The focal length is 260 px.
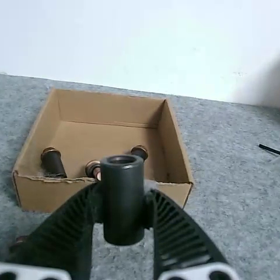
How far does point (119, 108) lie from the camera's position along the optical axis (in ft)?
1.183

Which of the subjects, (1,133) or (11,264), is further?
(1,133)

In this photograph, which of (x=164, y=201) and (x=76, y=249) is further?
(x=164, y=201)

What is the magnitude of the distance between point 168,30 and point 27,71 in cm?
25.3

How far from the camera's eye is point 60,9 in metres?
0.408

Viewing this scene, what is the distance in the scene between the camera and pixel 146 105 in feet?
1.192

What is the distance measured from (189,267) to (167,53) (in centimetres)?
42.1

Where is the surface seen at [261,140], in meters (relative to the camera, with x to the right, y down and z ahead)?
(0.190, 0.000, 0.414)

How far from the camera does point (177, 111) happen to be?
442 mm

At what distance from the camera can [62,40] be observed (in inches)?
17.18

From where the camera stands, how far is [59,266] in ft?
0.253

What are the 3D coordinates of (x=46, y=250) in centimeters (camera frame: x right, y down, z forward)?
(-2.9, 3.5, 8.3)

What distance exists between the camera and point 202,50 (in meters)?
0.452

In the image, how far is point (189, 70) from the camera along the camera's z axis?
47.5cm

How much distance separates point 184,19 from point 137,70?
113 mm

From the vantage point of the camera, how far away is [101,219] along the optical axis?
0.396 feet

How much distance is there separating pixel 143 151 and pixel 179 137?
0.046 metres

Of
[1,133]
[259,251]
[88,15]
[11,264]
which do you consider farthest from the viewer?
[88,15]

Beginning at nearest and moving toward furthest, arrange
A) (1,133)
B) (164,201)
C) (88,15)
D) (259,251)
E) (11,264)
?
(11,264) → (164,201) → (259,251) → (1,133) → (88,15)

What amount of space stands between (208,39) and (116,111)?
208mm

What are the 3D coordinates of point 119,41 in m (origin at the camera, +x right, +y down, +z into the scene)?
(-0.034, -0.164, 0.439)

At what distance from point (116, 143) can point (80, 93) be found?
0.081 meters
